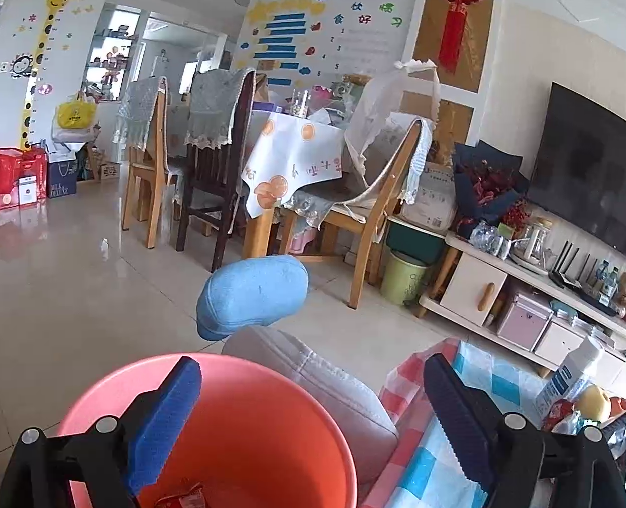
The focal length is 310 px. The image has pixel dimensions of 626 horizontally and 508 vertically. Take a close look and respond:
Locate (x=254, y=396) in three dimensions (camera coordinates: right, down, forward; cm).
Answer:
(-5.2, 12.5, 24.9)

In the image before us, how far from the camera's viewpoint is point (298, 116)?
3.908 ft

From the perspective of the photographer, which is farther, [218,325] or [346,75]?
[346,75]

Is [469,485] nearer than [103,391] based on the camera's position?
No

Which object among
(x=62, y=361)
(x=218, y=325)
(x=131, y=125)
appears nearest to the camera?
(x=218, y=325)

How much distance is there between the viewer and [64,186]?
204.0 centimetres

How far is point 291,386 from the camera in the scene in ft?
0.79

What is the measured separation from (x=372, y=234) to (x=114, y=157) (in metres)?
3.00

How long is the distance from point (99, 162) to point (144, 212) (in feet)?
4.89

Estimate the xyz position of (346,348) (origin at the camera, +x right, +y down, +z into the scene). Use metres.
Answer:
(0.129, 0.368, 1.158)

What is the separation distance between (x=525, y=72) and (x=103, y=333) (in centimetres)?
231.9

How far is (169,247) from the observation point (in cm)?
158.1

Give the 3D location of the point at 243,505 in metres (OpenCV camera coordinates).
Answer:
(-0.090, 0.316, 0.287)

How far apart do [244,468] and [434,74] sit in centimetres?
160.3

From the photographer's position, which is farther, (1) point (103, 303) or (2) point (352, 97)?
(2) point (352, 97)

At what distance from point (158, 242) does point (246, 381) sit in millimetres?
1607

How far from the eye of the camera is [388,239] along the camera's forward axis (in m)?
1.60

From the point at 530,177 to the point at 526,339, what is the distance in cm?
83.6

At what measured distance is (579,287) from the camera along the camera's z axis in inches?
44.79

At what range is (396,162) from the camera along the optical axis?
1.20 meters

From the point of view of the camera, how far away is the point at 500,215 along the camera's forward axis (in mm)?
1336

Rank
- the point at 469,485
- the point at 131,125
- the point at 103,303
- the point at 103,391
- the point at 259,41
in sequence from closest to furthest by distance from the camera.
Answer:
the point at 103,391
the point at 469,485
the point at 103,303
the point at 131,125
the point at 259,41

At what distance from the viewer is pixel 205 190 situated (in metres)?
1.41
